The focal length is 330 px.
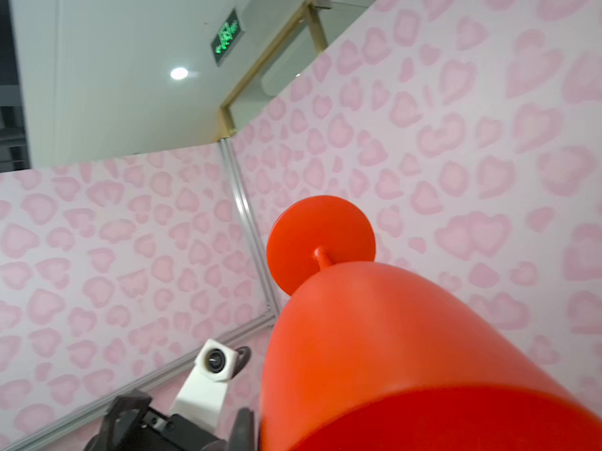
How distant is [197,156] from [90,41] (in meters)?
1.615

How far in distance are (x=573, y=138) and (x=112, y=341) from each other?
3.064 feet

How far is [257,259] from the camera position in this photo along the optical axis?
102.3 cm

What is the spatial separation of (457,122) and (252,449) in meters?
0.620

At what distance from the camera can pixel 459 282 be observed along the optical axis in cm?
64.5

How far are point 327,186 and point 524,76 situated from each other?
1.311ft

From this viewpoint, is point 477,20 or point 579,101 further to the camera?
point 477,20

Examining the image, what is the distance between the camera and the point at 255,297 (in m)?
1.005

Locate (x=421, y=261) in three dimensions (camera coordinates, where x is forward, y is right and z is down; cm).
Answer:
(68.7, 23.3, 7.0)

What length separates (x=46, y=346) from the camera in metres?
0.646

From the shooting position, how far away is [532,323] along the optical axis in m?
0.576

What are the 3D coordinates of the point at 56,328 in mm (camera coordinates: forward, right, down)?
(664, -561, 221)

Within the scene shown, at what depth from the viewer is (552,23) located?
1.613ft

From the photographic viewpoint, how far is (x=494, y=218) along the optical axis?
58.5 cm

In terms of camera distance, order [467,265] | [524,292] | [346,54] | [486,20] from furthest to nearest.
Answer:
[346,54]
[467,265]
[524,292]
[486,20]

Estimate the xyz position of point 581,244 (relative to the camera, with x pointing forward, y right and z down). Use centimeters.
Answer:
(51.6, 38.6, 2.7)

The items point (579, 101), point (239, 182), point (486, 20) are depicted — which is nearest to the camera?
point (579, 101)

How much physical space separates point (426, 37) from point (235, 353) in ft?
1.875

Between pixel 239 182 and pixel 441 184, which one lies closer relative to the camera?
pixel 441 184

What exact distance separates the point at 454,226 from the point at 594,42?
0.926ft

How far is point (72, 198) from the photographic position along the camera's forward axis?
0.736m

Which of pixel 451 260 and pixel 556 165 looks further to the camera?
pixel 451 260

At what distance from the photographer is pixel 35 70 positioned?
191.4 cm
